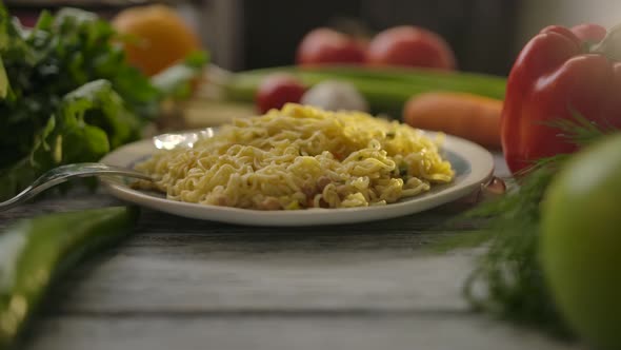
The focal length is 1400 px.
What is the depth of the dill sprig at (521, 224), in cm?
50.4
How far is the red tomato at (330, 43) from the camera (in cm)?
117.1
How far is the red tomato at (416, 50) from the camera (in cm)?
112.8
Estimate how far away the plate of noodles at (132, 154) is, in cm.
72.3
